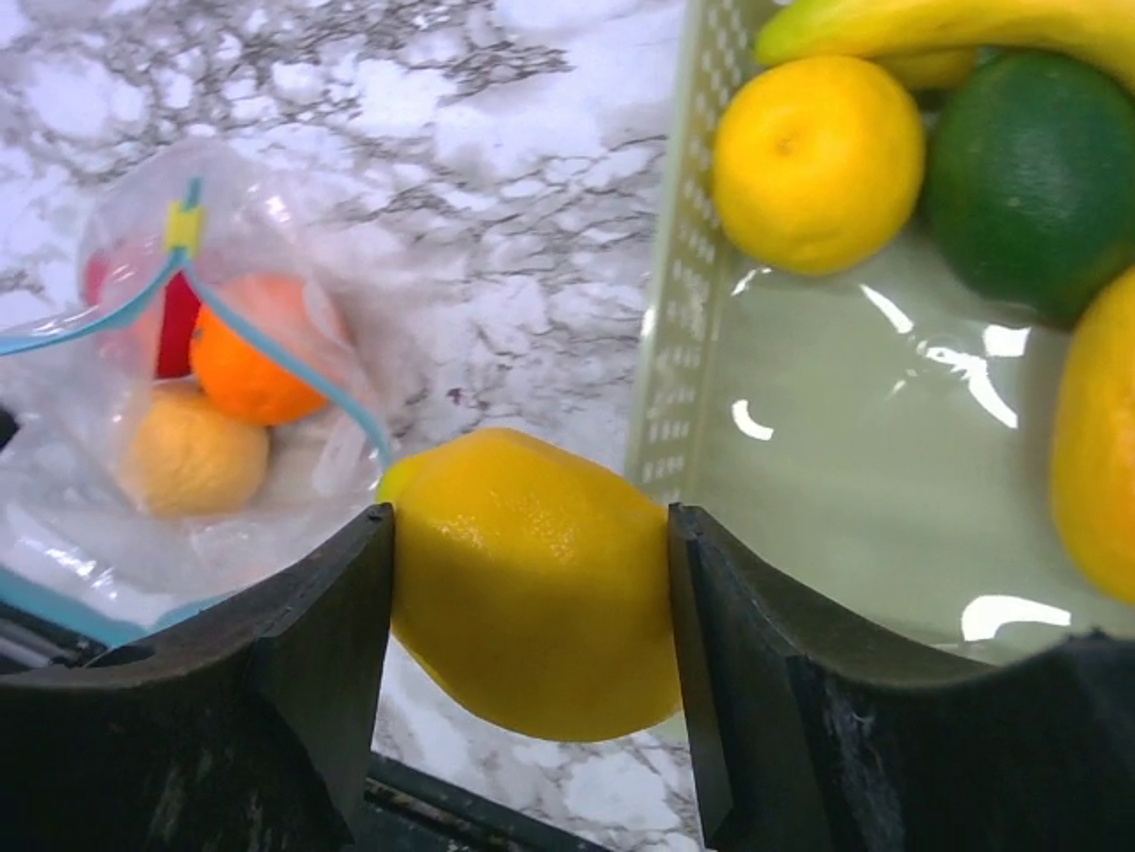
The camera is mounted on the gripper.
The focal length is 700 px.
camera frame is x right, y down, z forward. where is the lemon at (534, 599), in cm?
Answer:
(-0.7, 3.1, 12.8)
